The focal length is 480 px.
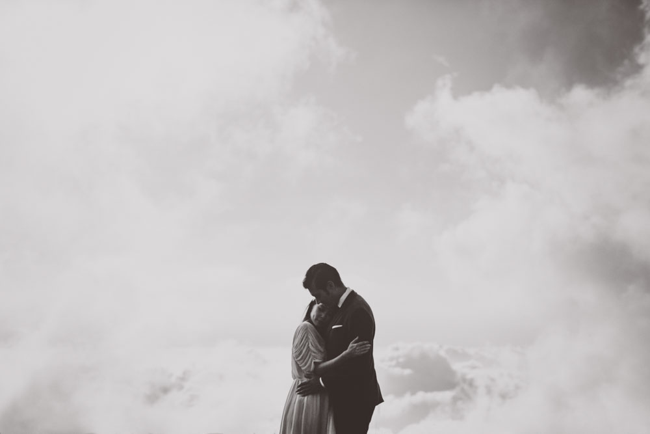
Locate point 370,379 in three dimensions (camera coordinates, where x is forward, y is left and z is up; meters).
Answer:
(6.15, -0.58, -2.09)

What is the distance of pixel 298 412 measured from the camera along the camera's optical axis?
230 inches

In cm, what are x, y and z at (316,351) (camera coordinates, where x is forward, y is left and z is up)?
(598, 10, -167)

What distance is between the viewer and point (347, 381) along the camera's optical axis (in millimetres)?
5957

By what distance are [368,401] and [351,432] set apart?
421mm

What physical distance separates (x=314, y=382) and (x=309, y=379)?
76 millimetres

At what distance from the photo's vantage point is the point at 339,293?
246 inches

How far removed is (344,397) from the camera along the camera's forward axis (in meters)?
5.99

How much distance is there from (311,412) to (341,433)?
20.0 inches

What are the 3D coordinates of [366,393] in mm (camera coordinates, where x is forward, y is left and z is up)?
(6094, -525, -2239)

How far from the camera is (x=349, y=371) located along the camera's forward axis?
19.2ft

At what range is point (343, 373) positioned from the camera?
230 inches

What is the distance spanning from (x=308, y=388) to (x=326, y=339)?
644 millimetres

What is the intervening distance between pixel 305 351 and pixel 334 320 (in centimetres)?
54

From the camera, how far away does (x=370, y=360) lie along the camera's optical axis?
611cm

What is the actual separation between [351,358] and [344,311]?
61 cm

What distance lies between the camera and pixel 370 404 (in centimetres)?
617

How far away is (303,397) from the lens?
5.92 m
